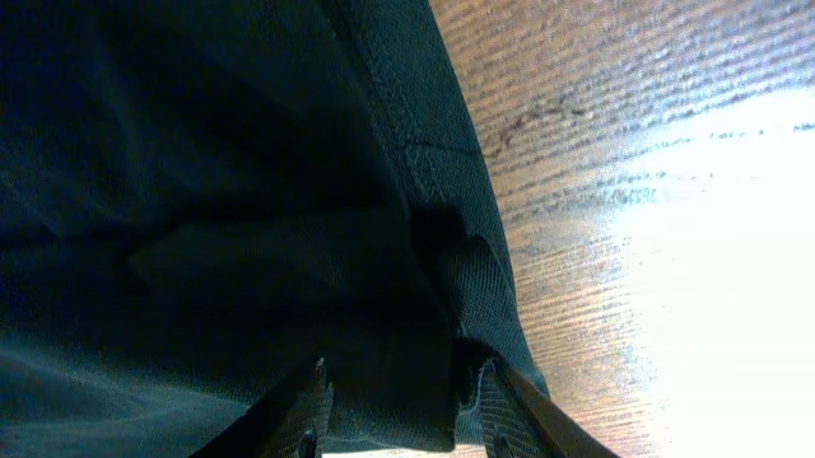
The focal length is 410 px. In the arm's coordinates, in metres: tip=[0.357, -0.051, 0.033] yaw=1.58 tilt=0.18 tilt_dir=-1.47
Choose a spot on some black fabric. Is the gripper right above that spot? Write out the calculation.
Black fabric: pixel (250, 222)
Going straight down, the gripper lands at: (422, 301)
Gap right in the picture: about -0.055 m
Gap up in the picture: about 0.020 m
Picture right, in the arm's axes = (cos(yaw), sin(yaw)) = (cos(1.58), sin(1.58)) = (-0.009, 1.000)
Picture up, in the arm's axes = (-sin(yaw), cos(yaw)) = (-1.000, -0.009)
Move = gap right * picture right + gap up * picture up = -0.055 * (-0.009, 1.000) + 0.020 * (-1.000, -0.009) = (-0.020, -0.055) m
New position = tip + move = (0.357, -0.051) + (-0.020, -0.055) = (0.337, -0.106) m
Length of the move = sqrt((-0.020)^2 + (-0.055)^2) = 0.059 m
Lined up (within 0.02 m)? 0.059 >= 0.02, so no
